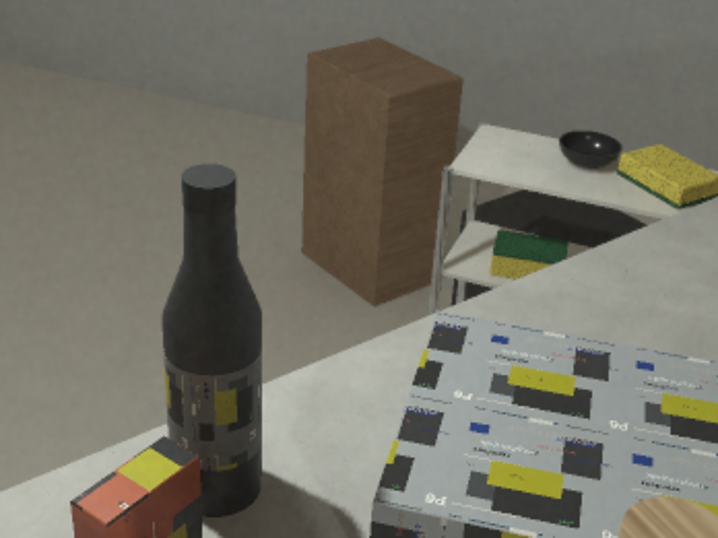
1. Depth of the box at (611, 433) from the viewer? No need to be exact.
Roughly 69 centimetres.
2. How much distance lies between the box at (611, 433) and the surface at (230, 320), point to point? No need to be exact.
About 26 centimetres.
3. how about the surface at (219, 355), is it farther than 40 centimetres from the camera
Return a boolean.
true
